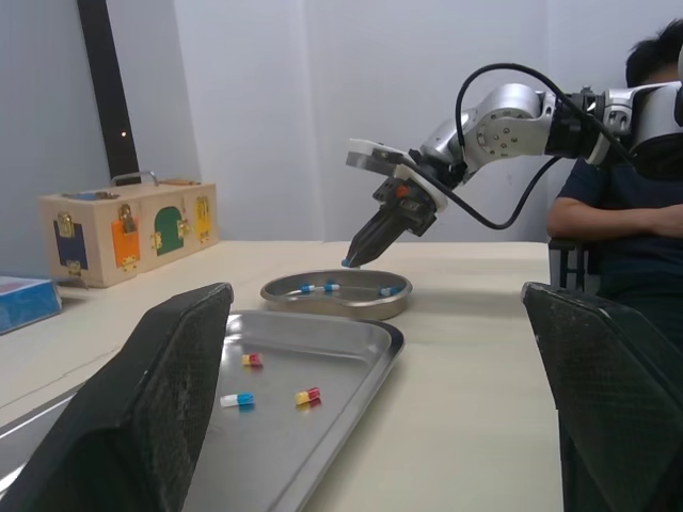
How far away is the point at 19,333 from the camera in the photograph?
48.9cm

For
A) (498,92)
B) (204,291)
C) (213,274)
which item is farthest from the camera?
(213,274)

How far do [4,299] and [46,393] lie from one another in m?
0.22

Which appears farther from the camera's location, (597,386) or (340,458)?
(340,458)

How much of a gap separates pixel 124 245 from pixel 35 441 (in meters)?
0.44

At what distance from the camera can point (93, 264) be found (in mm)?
637

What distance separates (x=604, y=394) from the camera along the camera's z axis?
2.80 inches

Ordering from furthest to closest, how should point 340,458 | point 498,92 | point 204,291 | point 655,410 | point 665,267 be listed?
1. point 665,267
2. point 498,92
3. point 340,458
4. point 204,291
5. point 655,410

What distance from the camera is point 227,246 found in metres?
0.86

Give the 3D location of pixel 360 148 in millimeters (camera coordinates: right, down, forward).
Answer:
(14, -102, 403)

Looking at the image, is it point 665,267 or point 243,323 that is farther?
point 665,267

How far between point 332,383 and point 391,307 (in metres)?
0.13

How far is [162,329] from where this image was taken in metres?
0.07

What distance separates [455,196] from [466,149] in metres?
0.05

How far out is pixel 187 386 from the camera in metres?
0.07

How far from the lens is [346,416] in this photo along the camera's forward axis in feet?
0.80

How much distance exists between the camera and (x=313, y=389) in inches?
11.94

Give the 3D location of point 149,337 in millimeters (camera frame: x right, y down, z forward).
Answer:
(-32, 13, 67)

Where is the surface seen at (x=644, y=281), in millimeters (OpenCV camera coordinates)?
(649, 56, 907)

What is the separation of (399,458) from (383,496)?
0.094ft

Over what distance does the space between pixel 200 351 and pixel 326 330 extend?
303 millimetres

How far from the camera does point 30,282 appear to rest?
53.5 centimetres

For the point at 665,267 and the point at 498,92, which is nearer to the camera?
the point at 498,92
